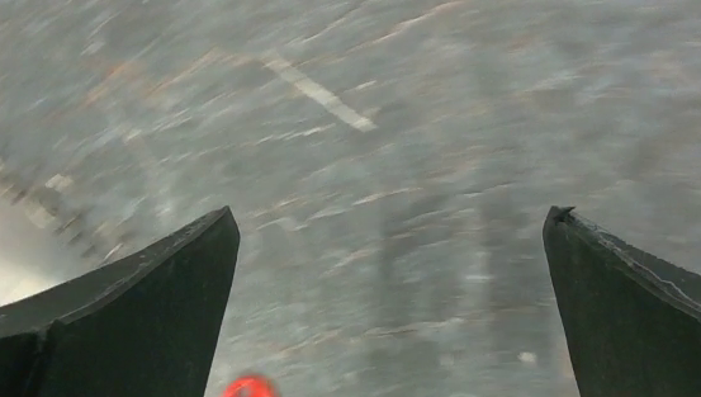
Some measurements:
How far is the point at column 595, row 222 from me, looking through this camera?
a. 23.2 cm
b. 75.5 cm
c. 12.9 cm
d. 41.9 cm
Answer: a.
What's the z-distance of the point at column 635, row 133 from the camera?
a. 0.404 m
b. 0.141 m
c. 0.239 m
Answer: c.
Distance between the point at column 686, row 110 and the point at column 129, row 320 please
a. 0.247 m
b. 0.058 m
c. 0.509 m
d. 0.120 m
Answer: a.
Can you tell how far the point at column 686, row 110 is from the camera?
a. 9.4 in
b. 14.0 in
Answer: a.
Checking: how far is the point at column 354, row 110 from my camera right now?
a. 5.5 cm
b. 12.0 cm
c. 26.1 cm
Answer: c.
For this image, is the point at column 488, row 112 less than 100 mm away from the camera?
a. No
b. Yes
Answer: a.
